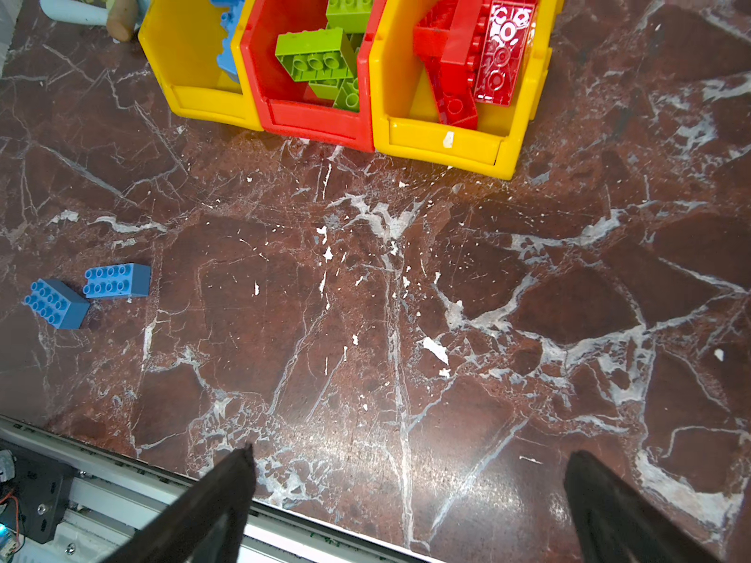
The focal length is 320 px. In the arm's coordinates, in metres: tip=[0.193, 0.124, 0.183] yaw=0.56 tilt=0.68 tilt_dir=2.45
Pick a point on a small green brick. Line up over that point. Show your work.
Small green brick: at (315, 55)
Spot straight below the gripper: (456, 386)
Offset right in the picture ≈ -0.107 m
Offset up in the picture ≈ 0.269 m
Picture right, in the arm's axes = (cos(yaw), sin(yaw)) = (cos(0.56), sin(0.56)) = (0.847, 0.531)
Picture up, in the arm's axes = (-sin(yaw), cos(yaw)) = (-0.531, 0.847)
Move = offset right × picture right + offset up × picture up = -0.107 × (0.847, 0.531) + 0.269 × (-0.531, 0.847) = (-0.233, 0.171) m
Goal = tip + move = (0.193, 0.124) + (-0.233, 0.171) = (-0.040, 0.295) m
Length of the move = √((-0.233)² + 0.171²) = 0.289 m
Lined up before moving (within 0.02 m)? 0.289 ≥ 0.02, so no
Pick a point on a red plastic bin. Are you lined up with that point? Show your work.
Red plastic bin: at (293, 114)
Spot straight below the gripper: (456, 386)
Offset right in the picture ≈ -0.135 m
Offset up in the picture ≈ 0.227 m
Picture right, in the arm's axes = (cos(yaw), sin(yaw)) = (cos(0.56), sin(0.56)) = (0.847, 0.531)
Picture up, in the arm's axes = (-sin(yaw), cos(yaw)) = (-0.531, 0.847)
Move = offset right × picture right + offset up × picture up = -0.135 × (0.847, 0.531) + 0.227 × (-0.531, 0.847) = (-0.235, 0.121) m
Goal = tip + move = (0.193, 0.124) + (-0.235, 0.121) = (-0.042, 0.245) m
Length of the move = √((-0.235)² + 0.121²) = 0.264 m
Lined up (within 0.02 m)? 0.264 ≥ 0.02, so no
